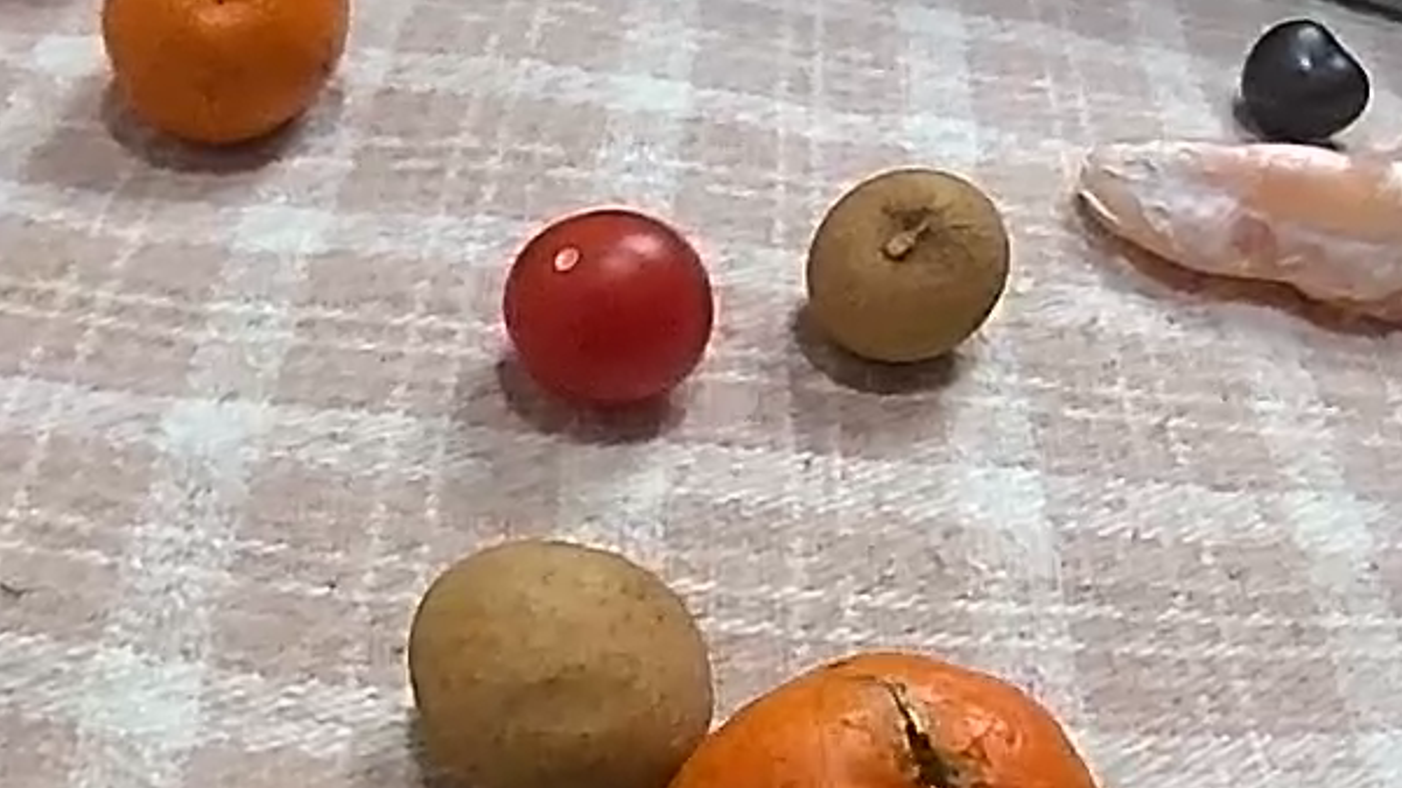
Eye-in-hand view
**Question:** In OpenGL-style texture coordinates with v = 0 at the bottom of the image, which has the smaller v, the brown kiwi or the small mandarin at 225,17?
**Answer:** The brown kiwi.

**Question:** After turning the image 90 degrees clockwise, is the brown kiwi below or above the longan?
**Answer:** Above.

**Question:** If the arm is centered on the brown kiwi and needs to be centered on the small mandarin at 225,17, does it move left or right in the camera view?
**Answer:** Left.

**Question:** The arm sets a ruler down so it separates the small mandarin at 225,17 from the longan. Which side of the ruler is the longan on in the image, left or right?
**Answer:** Right.

